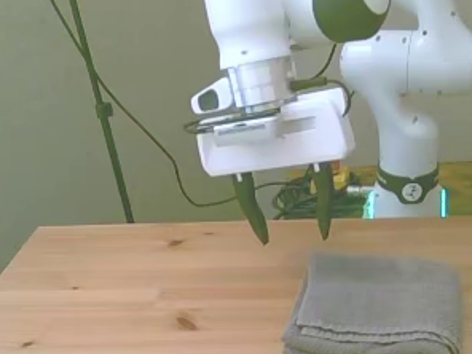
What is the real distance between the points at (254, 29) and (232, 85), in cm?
6.6
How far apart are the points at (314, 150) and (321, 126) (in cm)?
2.9
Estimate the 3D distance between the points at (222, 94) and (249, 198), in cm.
13.6
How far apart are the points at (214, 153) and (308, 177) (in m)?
0.128
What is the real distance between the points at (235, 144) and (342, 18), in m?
0.196
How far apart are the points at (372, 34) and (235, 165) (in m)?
0.227
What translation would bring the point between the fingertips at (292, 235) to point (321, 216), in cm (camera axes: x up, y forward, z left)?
2.2, -3.9, -3.7
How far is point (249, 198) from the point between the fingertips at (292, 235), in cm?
7.2
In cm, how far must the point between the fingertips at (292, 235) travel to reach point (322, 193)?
7.7
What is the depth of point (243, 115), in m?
0.755
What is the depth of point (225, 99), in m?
0.740
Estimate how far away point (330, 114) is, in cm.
71.9
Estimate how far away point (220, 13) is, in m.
0.697
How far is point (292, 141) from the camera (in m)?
0.749
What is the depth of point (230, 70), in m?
0.720
